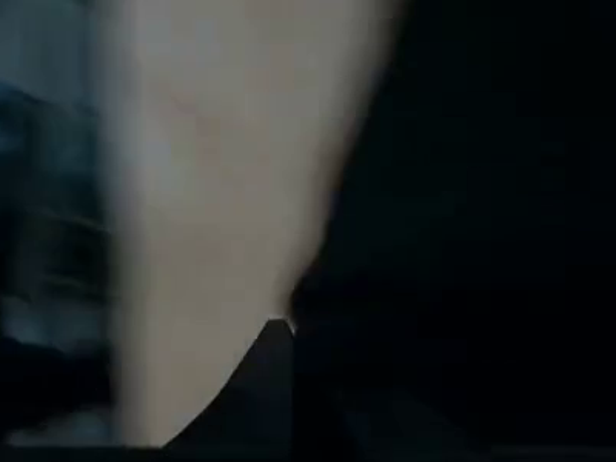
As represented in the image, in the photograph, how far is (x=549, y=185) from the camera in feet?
0.603

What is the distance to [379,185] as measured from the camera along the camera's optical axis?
0.723ft

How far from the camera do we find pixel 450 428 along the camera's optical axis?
0.062 meters

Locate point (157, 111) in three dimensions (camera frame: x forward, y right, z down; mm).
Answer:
(336, -104, -82)

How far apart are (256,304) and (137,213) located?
0.426 feet

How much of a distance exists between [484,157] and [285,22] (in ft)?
0.462

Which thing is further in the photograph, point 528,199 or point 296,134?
point 296,134

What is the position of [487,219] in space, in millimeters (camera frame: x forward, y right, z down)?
(193, 65, -4)

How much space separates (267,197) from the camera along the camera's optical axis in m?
0.262

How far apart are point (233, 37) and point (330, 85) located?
0.089 m

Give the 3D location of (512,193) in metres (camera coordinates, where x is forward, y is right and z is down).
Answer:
(0.190, 0.073, -0.013)

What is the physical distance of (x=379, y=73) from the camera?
231mm

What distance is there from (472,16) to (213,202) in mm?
158

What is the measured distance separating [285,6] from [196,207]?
0.404 ft

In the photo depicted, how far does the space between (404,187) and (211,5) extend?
19.5 centimetres

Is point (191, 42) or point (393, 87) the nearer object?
point (393, 87)

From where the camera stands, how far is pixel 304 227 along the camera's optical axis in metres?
0.243

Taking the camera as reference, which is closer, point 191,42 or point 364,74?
point 364,74

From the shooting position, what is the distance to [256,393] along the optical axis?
0.222 feet

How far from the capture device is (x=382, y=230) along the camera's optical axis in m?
0.216

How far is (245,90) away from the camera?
0.287m
